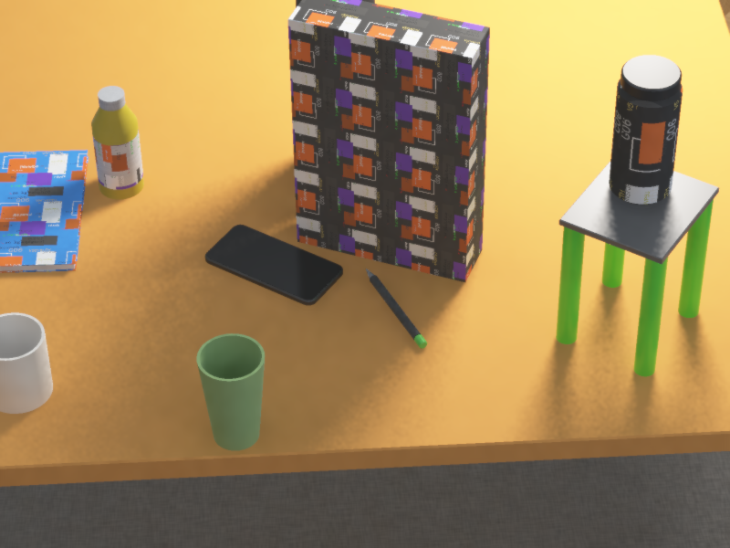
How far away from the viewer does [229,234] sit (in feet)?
7.702

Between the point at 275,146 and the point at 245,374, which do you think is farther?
the point at 275,146

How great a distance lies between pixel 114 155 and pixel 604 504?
1125 mm

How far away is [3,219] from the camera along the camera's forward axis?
2.367 meters

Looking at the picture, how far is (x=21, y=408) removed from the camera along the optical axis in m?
2.147

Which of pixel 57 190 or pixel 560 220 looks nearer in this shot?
pixel 560 220

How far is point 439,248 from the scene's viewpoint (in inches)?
89.57

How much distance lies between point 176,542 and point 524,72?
95.9 cm

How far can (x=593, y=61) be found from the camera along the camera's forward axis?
2.600 m

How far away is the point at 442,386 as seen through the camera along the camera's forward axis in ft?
7.131

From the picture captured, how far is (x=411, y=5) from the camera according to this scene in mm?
2696

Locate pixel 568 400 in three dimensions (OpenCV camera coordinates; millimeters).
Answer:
(212, 132, 2157)

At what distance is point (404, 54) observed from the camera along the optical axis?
211.9 centimetres

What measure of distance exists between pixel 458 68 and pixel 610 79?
0.513 m

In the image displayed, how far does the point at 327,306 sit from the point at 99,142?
0.333 metres

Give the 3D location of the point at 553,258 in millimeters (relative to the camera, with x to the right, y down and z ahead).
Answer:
(211, -18, 2324)

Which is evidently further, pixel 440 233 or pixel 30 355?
pixel 440 233
